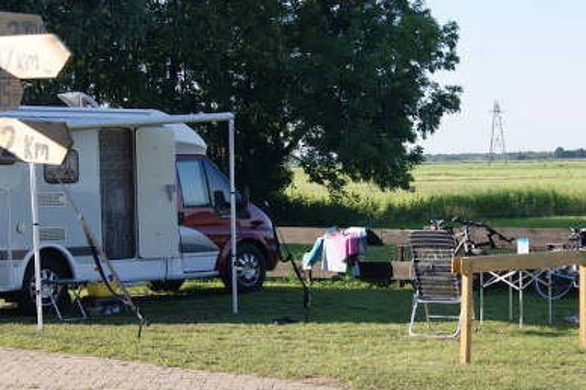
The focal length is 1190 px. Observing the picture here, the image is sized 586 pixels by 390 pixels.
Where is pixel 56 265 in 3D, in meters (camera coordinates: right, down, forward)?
(-2.96, 0.88, 14.89)

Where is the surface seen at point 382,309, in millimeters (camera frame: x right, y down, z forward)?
(1134, 1439, 15079)

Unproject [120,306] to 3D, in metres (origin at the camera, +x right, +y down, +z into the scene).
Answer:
(-2.24, 1.44, 15.42)

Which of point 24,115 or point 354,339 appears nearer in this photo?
point 354,339

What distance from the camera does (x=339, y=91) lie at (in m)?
31.4

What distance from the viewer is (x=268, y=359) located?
1083 centimetres

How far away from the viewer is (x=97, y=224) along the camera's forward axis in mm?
15080

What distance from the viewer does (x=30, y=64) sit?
434cm

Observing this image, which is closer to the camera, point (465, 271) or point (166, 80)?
point (465, 271)

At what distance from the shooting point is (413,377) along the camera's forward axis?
9.67 meters

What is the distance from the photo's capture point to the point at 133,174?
15.6 metres

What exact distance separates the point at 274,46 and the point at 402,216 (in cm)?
1007

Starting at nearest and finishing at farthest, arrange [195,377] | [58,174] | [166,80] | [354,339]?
1. [195,377]
2. [354,339]
3. [58,174]
4. [166,80]

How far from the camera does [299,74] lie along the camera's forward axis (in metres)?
30.4

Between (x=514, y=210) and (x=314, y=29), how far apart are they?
14541mm

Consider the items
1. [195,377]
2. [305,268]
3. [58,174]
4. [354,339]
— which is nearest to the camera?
[195,377]

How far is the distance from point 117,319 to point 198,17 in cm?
1553

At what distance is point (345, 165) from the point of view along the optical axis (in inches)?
1250

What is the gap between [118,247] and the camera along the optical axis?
15596mm

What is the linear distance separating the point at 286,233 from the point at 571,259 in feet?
28.2

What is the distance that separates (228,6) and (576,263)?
1966 cm

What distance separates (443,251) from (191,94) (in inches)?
730
